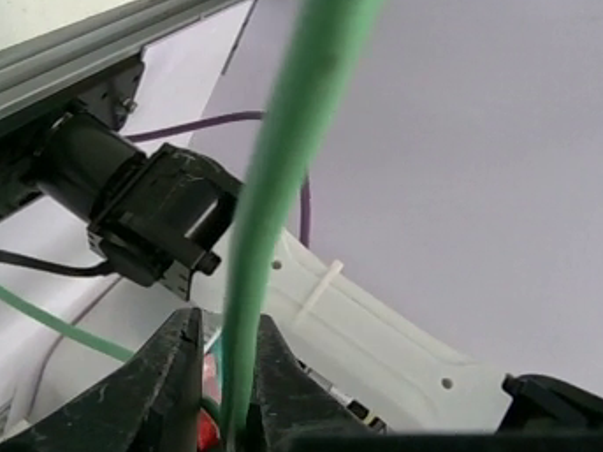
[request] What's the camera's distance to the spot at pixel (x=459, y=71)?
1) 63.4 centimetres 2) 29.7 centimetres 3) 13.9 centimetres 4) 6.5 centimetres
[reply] 1
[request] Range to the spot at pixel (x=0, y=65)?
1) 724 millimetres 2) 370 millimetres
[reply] 2
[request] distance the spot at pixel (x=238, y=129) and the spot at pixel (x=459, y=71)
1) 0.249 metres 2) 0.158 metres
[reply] 1
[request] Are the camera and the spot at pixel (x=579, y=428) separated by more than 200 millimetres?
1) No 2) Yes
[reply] 2
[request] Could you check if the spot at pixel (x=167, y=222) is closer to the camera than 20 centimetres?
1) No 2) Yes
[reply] 1
